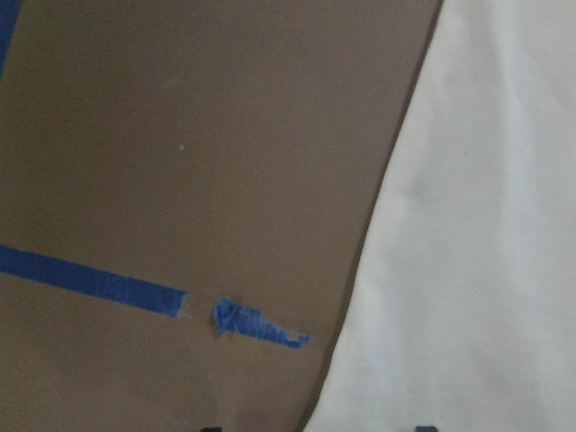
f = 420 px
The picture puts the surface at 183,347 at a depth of 15.4 cm.
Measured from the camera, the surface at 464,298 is 15.3 cm away.
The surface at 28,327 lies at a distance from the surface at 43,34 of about 11.0 cm.
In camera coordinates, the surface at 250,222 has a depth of 15.4 cm.
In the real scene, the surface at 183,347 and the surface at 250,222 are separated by 5.2 cm, point to point.
